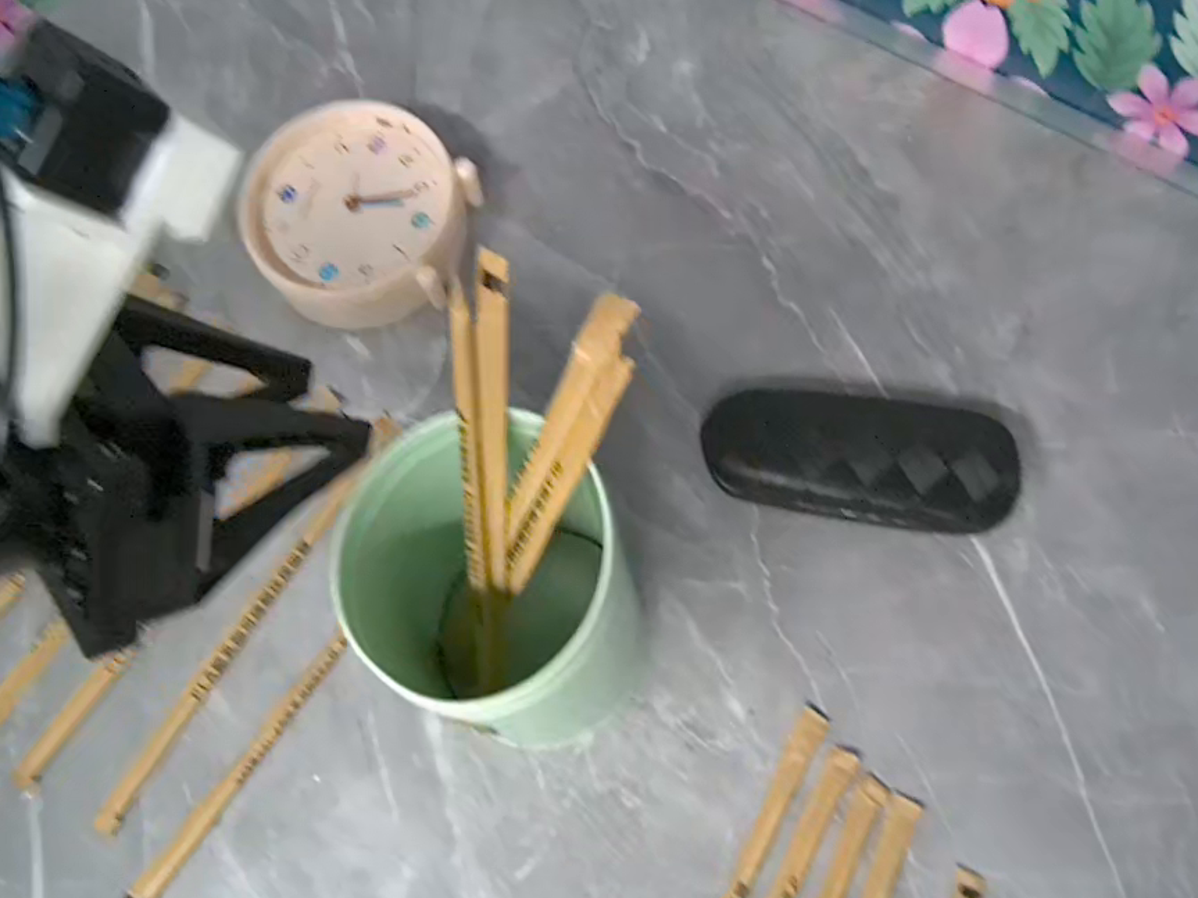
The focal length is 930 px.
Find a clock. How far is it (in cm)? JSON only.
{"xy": [357, 193], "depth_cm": 55.5}
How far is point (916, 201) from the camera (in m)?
0.567
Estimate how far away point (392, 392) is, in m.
0.541
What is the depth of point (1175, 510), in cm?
49.5
